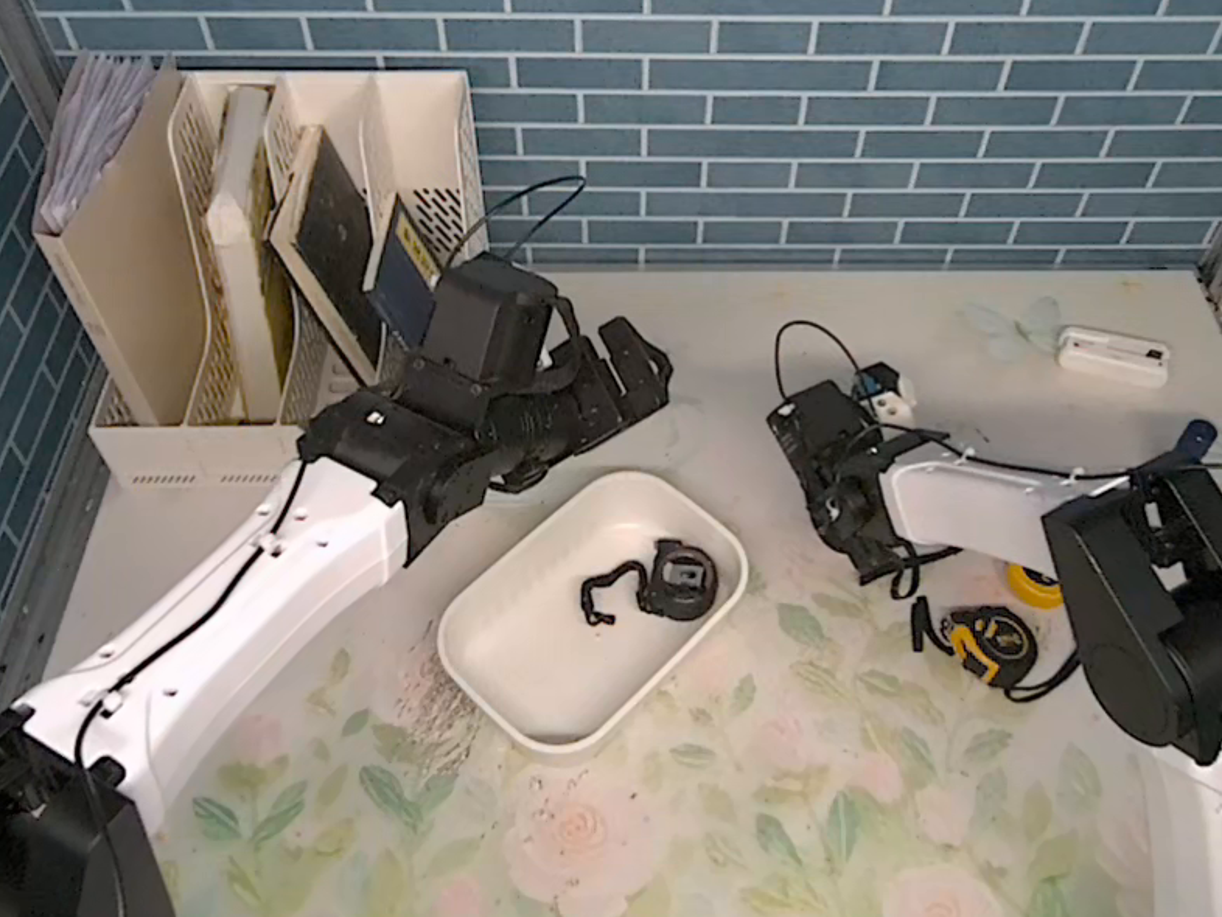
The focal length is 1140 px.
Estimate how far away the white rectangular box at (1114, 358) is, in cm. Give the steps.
Edges: (1054, 349), (1174, 366)
Physical size ≈ 12.1 cm
Size in pixels = √((1174 − 1054)² + (366 − 349)²) = 121 px
Depth = focal length × physical size / size in pixels = 1140 × 12.1 / 121 = 114.0 cm
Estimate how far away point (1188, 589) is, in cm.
59.3
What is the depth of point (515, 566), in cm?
94.2
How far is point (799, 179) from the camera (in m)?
1.185
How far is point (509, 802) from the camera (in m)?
0.878
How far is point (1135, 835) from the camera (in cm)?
86.4
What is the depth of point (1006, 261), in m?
1.282
